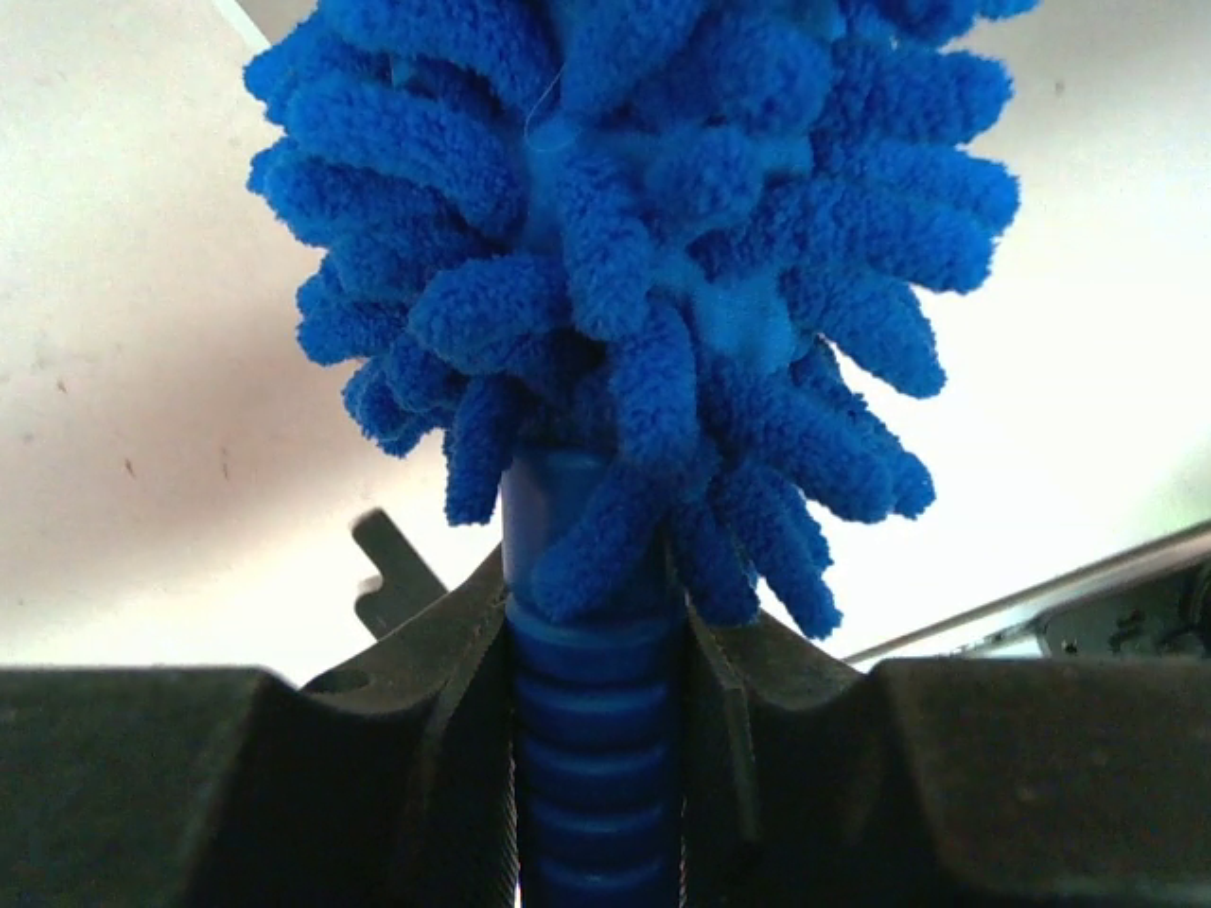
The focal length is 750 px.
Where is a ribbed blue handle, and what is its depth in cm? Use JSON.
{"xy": [595, 681], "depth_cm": 9.4}
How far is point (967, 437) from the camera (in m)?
0.40
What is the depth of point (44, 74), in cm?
43.5
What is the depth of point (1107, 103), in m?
0.41
